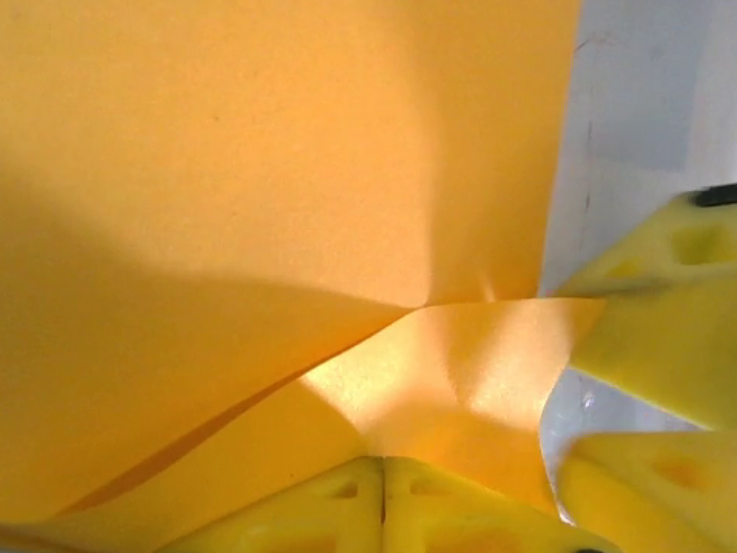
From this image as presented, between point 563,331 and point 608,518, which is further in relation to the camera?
point 563,331

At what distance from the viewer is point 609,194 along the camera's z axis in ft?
0.474

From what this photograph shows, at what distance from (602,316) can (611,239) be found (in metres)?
0.052

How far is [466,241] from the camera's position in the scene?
100 mm

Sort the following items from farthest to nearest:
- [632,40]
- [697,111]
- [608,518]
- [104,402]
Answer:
[697,111], [632,40], [608,518], [104,402]

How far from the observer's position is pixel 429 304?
0.315 feet

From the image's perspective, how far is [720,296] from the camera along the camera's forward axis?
101mm

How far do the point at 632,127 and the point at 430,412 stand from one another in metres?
0.092

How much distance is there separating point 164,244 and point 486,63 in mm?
59

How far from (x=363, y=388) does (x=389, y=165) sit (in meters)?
0.032

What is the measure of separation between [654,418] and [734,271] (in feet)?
0.479

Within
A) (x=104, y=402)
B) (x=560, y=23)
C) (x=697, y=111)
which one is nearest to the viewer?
(x=104, y=402)

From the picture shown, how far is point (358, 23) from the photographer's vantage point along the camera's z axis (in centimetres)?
7.2

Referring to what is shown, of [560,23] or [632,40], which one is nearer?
[560,23]

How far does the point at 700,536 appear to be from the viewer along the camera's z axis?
0.072 m

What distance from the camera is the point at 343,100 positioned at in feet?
0.241

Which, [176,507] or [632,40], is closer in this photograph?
[176,507]

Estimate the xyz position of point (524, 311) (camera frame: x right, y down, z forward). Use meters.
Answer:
(0.028, 0.006, 0.109)

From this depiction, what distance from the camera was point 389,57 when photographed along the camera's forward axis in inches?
3.05

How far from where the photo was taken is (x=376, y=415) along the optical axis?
0.091 metres

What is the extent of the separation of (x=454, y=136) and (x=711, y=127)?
150mm

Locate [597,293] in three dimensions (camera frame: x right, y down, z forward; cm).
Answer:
(4.0, 0.3, 10.6)

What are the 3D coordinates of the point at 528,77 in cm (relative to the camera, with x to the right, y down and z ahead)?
(2.8, -3.4, 10.4)
